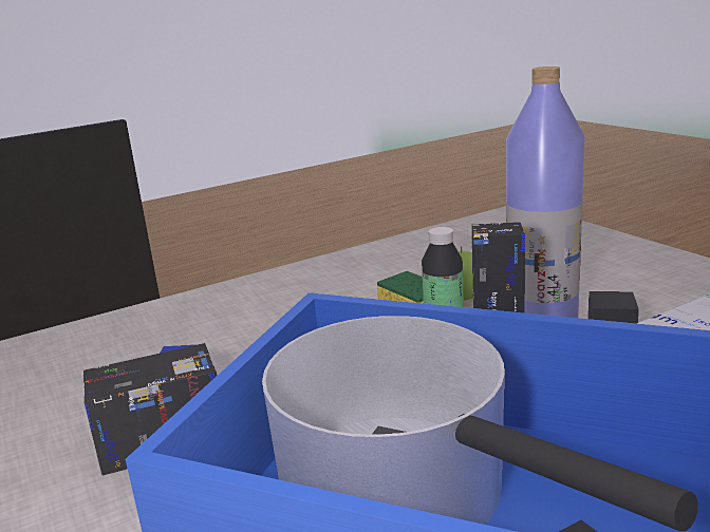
<question>What is the depth value of the point at [369, 377]? Use inches. Digits only.</question>
<answer>28.1</answer>
<question>What is the depth value of the point at [593, 310]? Use inches. Digits only.</question>
<answer>32.9</answer>
<question>What is the depth value of the box near [141, 399]? Use inches. Digits only.</question>
<answer>26.5</answer>
<question>What is the depth value of the bottle near [442, 270]? Use inches. Digits only.</question>
<answer>34.9</answer>
